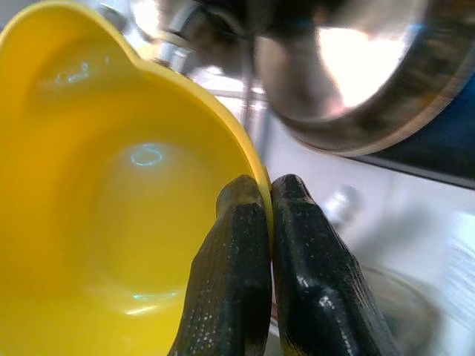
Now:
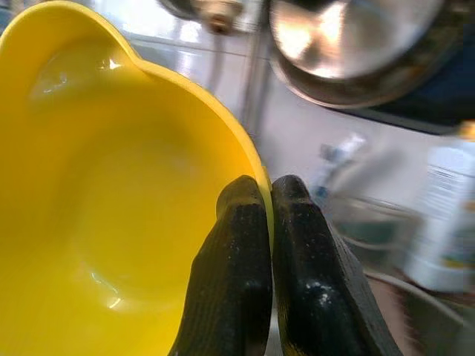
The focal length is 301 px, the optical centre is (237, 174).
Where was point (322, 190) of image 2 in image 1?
hidden
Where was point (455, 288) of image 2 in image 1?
out of view
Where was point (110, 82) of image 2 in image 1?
moved
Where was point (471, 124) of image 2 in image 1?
out of view
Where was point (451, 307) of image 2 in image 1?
out of view
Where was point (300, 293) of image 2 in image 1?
on the gripper
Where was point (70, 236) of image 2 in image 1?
out of view
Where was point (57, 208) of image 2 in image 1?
out of view
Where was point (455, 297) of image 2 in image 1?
out of view
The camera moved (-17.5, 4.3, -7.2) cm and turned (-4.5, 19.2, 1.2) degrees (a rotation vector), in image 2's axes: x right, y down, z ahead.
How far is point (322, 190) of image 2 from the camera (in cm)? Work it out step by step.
Match in image 1: hidden, so can't triangulate
Depth by eye: about 45.2 cm
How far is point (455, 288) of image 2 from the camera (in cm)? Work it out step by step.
Match in image 1: out of view, so can't triangulate
Depth by eye: about 40.1 cm
